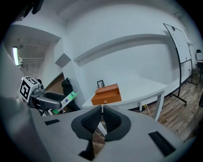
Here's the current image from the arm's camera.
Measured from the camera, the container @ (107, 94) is 49 cm away.
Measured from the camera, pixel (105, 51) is 85 cm away.
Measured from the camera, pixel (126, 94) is 40 cm away.
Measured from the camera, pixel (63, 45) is 70 cm away.
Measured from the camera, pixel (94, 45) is 73 cm away.
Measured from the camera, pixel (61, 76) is 131 cm away.
